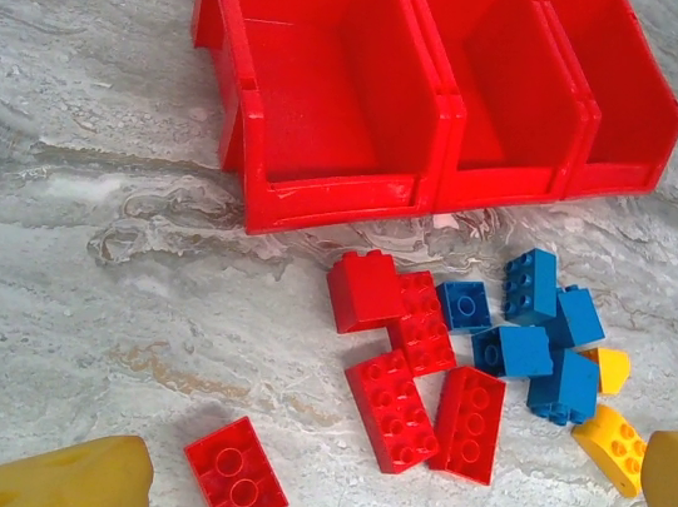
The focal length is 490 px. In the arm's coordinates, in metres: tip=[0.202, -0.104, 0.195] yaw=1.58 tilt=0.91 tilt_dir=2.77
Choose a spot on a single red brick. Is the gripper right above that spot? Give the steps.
Single red brick: at (236, 477)
Going straight down, the gripper lands at: (244, 467)
Gap right in the image ≈ -0.003 m
Gap up in the image ≈ -0.004 m
Image right, in the arm's axes = (cos(yaw), sin(yaw)) = (cos(1.58), sin(1.58)) = (-0.009, 1.000)
Image up, in the arm's axes = (-sin(yaw), cos(yaw)) = (-1.000, -0.009)
Move = gap right × image right + gap up × image up = -0.003 × (-0.009, 1.000) + (-0.004) × (-1.000, -0.009) = (0.004, -0.003) m
New position = tip + move = (0.202, -0.104) + (0.004, -0.003) = (0.206, -0.107) m
Distance to move = √(0.004² + (-0.003)²) = 0.005 m
Lined up (within 0.02 m)? 0.005 < 0.02, so yes
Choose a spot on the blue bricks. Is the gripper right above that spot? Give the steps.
Blue bricks: at (511, 349)
Going straight down, the gripper lands at: (244, 467)
Gap right in the image ≈ 0.157 m
Gap up in the image ≈ 0.071 m
Image right, in the arm's axes = (cos(yaw), sin(yaw)) = (cos(1.58), sin(1.58)) = (-0.009, 1.000)
Image up, in the arm's axes = (-sin(yaw), cos(yaw)) = (-1.000, -0.009)
Move = gap right × image right + gap up × image up = 0.157 × (-0.009, 1.000) + 0.071 × (-1.000, -0.009) = (-0.072, 0.156) m
New position = tip + move = (0.202, -0.104) + (-0.072, 0.156) = (0.130, 0.052) m
Distance to move = √((-0.072)² + 0.156²) = 0.172 m
Lined up (within 0.02 m)? 0.172 ≥ 0.02, so no
